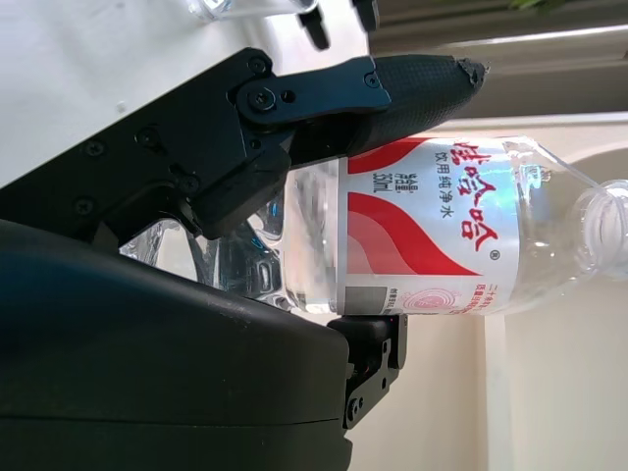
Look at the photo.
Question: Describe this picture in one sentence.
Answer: A black robotic gripper has its fingers around a clear bottle with a red and white label printed with Chinese characters, seen sideways against a pale background.

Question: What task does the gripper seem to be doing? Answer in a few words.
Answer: Gripping a bottle.

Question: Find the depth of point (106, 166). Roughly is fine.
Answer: Approximately 70 mm.

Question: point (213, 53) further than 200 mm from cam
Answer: Yep.

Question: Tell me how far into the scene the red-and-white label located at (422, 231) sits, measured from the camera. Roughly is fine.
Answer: Approximately 101 mm.

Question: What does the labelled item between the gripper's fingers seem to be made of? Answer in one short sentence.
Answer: It seems to be made of clear plastic.

